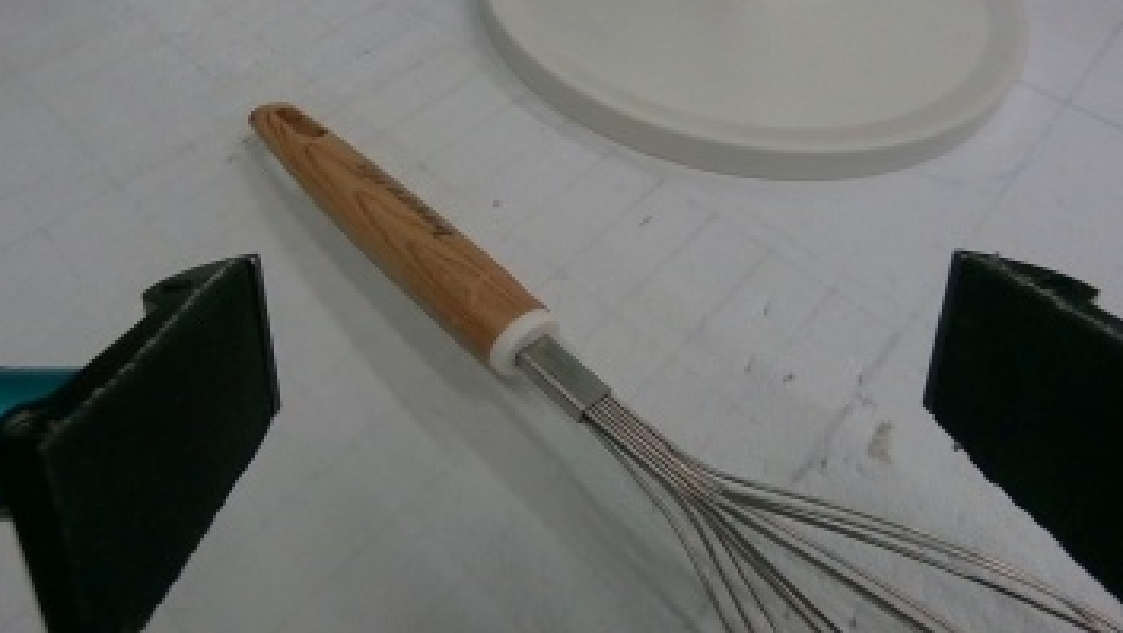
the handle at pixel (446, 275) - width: 1.9 cm.
